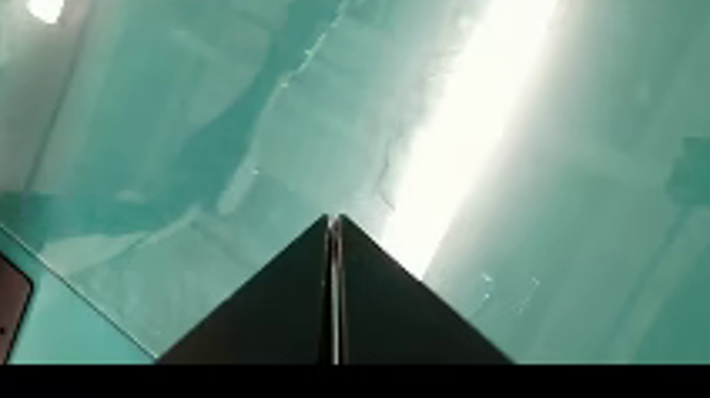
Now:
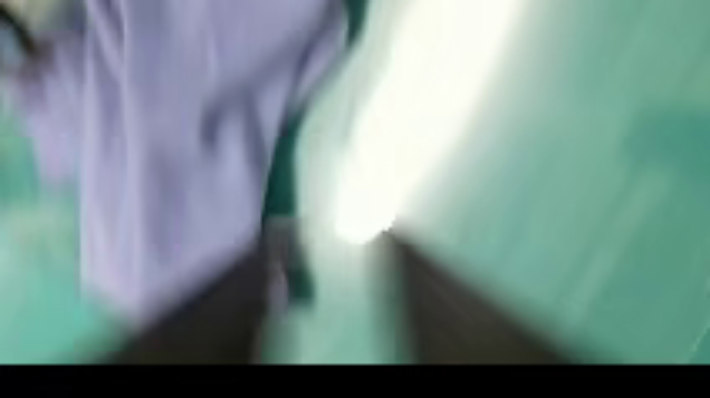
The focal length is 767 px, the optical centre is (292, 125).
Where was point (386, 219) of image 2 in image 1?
[419, 264]
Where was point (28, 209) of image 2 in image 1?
[74, 243]
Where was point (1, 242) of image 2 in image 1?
[48, 274]
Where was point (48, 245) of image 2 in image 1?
[92, 279]
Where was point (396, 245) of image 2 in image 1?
on the gripper
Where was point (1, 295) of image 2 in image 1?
[46, 326]
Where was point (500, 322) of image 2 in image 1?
on the gripper
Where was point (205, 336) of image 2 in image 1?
on the gripper
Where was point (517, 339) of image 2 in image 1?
on the gripper
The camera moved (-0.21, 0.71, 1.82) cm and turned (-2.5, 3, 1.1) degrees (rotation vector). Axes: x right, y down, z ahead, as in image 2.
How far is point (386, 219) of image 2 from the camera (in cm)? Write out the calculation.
Same point in image 1: (419, 264)
Lens distortion: small
With the camera's turn undone = (419, 264) rotated by (2.5, -3, -1.1) degrees = (380, 227)
Parallax in y = 227 - 219 = 8 px, too small to triangulate
Depth by eye ≈ 46.5 cm
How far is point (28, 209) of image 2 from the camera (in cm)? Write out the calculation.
Same point in image 1: (74, 243)
Lens distortion: small
With the camera's turn undone = (74, 243) rotated by (2.5, -3, -1.1) degrees = (33, 215)
Parallax in y = 215 - 209 = 6 px, too small to triangulate
Depth by eye ≈ 61.3 cm
